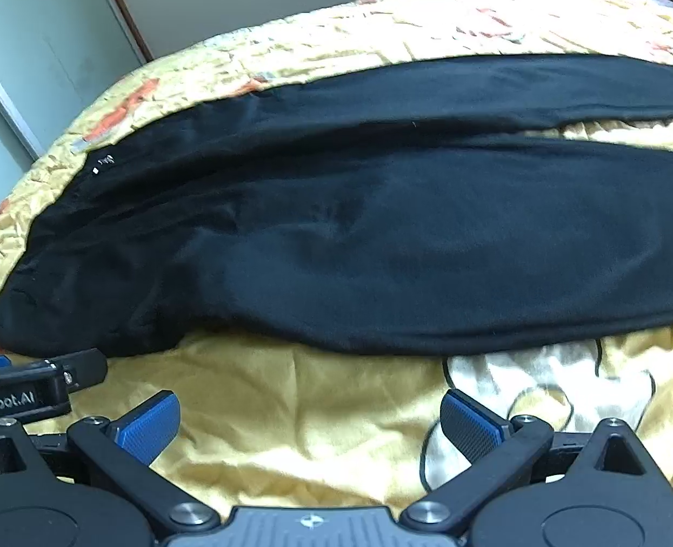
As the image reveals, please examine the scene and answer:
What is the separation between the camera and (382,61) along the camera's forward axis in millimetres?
429

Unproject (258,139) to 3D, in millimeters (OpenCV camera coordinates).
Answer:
(-64, -113, 323)

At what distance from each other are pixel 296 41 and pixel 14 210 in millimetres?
503

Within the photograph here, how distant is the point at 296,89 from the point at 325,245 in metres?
0.259

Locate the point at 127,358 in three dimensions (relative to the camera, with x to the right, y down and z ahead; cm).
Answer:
(-13.6, 5.4, 23.4)

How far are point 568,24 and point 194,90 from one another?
58.4cm

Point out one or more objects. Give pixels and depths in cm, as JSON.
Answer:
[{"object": "pants", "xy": [397, 239], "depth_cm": 22.8}]

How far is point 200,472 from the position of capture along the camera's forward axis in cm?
18.0

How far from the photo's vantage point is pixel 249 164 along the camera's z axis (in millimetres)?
324

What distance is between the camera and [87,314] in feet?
0.837

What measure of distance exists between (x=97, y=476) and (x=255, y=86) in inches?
19.50

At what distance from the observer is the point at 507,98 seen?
1.038ft

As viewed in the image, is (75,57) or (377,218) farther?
(75,57)

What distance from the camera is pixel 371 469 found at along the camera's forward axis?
0.556 feet

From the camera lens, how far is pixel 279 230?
256 mm

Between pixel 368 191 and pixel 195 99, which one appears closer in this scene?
pixel 368 191

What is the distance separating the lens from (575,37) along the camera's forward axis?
415 mm

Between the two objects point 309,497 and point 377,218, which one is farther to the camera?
point 377,218
